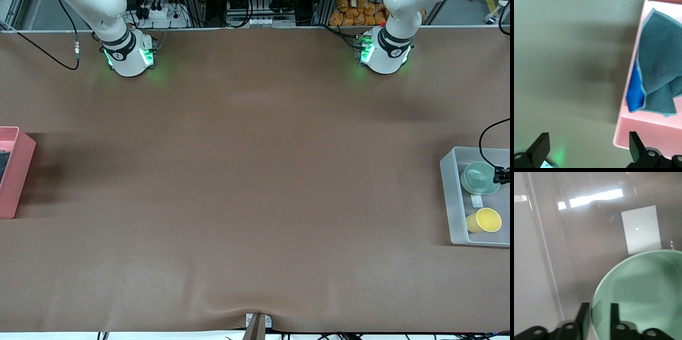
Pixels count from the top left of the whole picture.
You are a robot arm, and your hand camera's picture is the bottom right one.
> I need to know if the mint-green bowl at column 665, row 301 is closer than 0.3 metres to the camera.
yep
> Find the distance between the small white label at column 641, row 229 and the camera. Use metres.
0.184
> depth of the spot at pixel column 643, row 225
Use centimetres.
18.3
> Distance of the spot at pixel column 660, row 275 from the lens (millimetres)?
193
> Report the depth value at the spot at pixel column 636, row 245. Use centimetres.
18.9
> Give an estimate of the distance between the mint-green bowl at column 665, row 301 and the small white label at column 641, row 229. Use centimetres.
8.7
